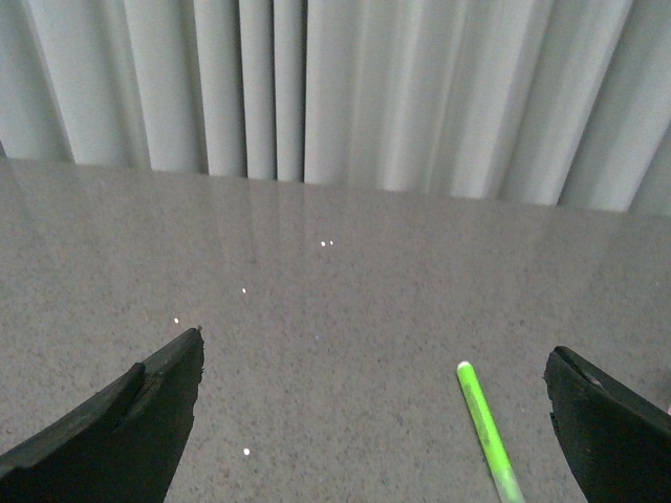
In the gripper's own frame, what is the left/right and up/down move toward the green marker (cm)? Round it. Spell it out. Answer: Right: eleven centimetres, then down: twenty-one centimetres.
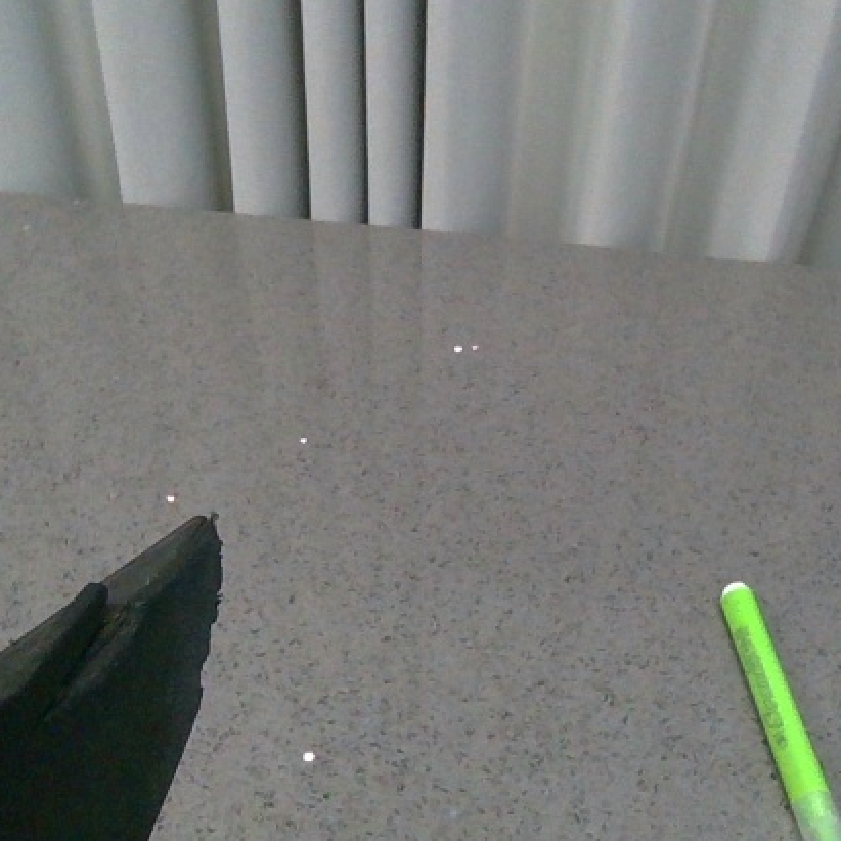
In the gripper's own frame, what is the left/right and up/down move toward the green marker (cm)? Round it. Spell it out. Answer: Right: eleven centimetres, then down: twenty-one centimetres.
